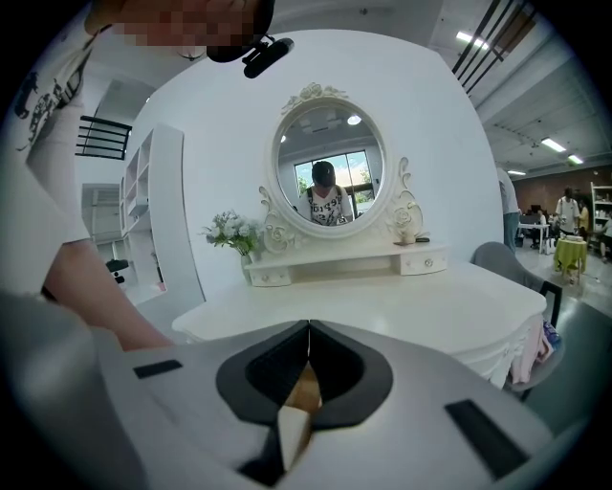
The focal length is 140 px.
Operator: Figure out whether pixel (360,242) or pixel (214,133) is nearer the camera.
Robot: pixel (360,242)
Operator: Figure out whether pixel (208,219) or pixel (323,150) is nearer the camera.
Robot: pixel (323,150)
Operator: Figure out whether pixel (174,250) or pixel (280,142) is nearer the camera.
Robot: pixel (280,142)
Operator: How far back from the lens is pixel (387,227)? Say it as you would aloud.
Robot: four hundred ninety-eight millimetres
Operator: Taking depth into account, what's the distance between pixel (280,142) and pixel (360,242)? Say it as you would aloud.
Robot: five hundred fifty-eight millimetres
